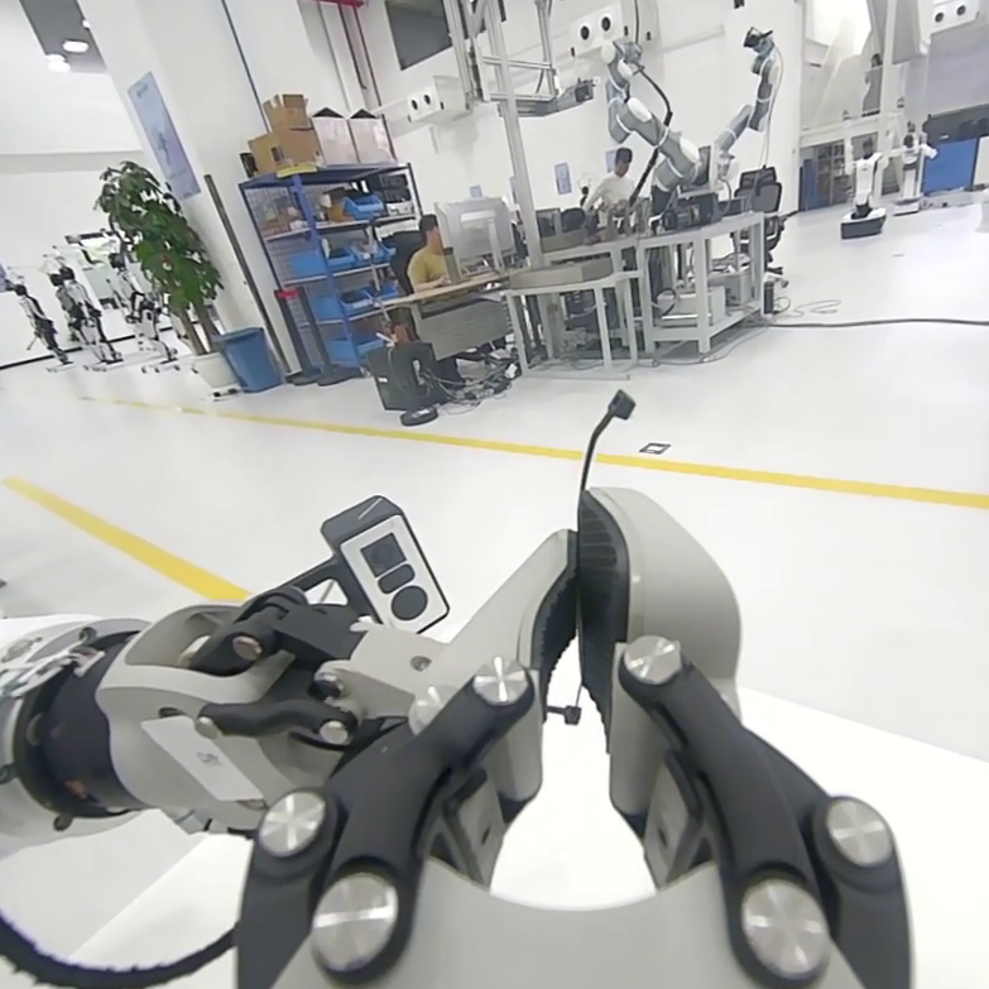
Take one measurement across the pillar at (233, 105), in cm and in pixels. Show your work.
Actual size ~ 148.9 cm
Opposite edges: (142, 146), (319, 67)
Size in the image = sqrt((319 - 142)**2 + (146 - 67)**2) = 194 px
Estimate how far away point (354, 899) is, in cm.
5.9
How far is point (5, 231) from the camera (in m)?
5.36
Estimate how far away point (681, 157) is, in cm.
339.2
